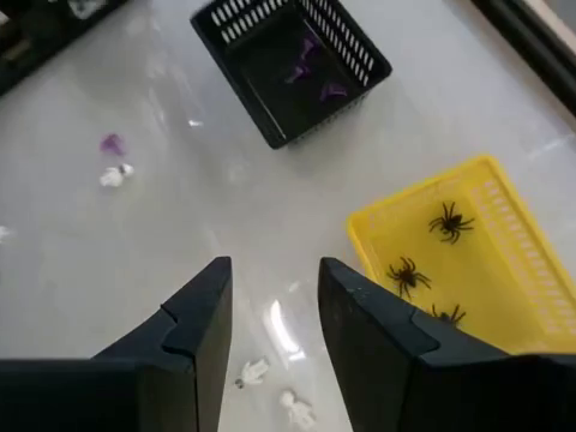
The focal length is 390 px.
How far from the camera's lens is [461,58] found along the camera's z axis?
362 millimetres

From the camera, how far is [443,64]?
363 mm

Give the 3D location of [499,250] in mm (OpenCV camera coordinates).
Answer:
(162, 26, 321)

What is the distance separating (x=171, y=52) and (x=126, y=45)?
5.8 cm

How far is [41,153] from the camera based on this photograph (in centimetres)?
42.0

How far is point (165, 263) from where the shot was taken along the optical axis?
37.5 cm

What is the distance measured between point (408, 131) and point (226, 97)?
0.177 meters

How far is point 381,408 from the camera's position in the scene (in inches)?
2.95

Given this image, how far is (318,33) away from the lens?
379 millimetres

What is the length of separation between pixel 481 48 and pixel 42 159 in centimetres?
45.7

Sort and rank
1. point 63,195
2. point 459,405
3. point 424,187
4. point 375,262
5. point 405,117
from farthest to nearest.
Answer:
point 63,195, point 405,117, point 375,262, point 424,187, point 459,405

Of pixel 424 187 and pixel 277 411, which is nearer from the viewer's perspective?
pixel 424 187

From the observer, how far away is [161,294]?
1.217 feet

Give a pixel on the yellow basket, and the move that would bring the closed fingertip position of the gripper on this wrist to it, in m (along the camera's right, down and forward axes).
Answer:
(478, 264), offset (0.151, 0.020, 0.218)

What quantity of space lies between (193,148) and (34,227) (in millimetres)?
202

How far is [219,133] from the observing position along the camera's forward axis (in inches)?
15.25

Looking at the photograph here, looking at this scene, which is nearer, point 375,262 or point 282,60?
point 375,262

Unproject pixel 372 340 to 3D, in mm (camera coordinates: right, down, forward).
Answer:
(16, 24, 77)
